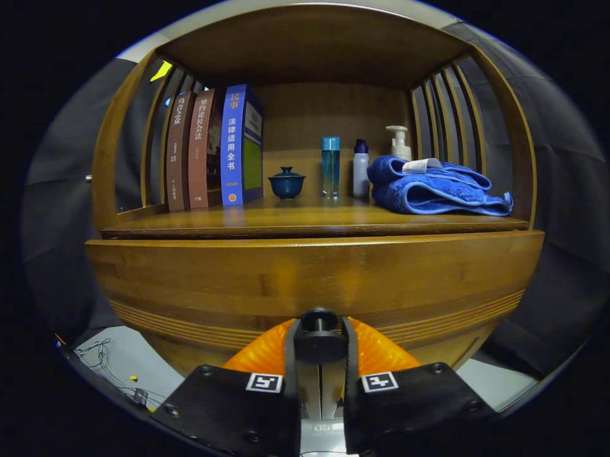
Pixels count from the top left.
From the viewpoint of this shot, is the spot at pixel 281,156 under 0.9 metres away?
(A) Yes
(B) No
-> A
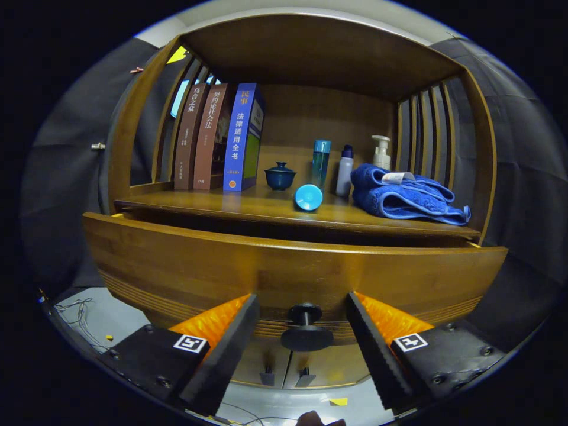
From the viewpoint of this shot, is the spot at pixel 409,90 under 0.7 metres away?
(A) Yes
(B) No
-> A
